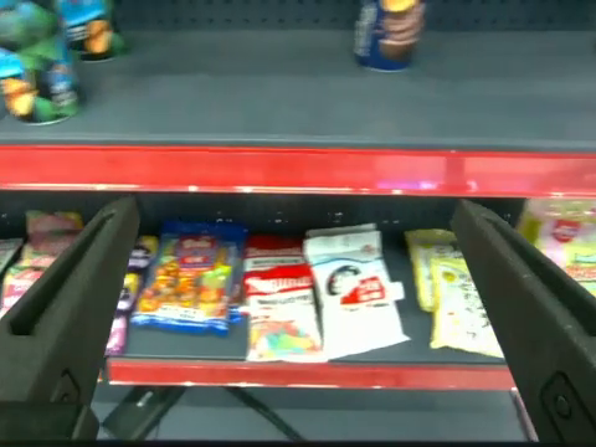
<question>Give the depth of pixel (368, 378) relative to the camera. Use a full sentence.</question>
<answer>The distance between the lens and pixel (368, 378) is 0.68 m.</answer>
<question>Give the depth of pixel (462, 94) relative to the camera. Use a full sentence.</question>
<answer>The distance between the lens and pixel (462, 94) is 0.44 m.</answer>
<question>Give the depth of pixel (537, 194) relative to the camera. Use a full sentence.</question>
<answer>The distance between the lens and pixel (537, 194) is 0.38 m.</answer>
<question>Give the depth of pixel (559, 134) relative to the camera. Use a full sentence.</question>
<answer>The distance between the lens and pixel (559, 134) is 0.39 m.</answer>
<question>Give the depth of pixel (196, 339) relative to the camera. Use a full sentence.</question>
<answer>The distance between the lens and pixel (196, 339) is 0.66 m.</answer>
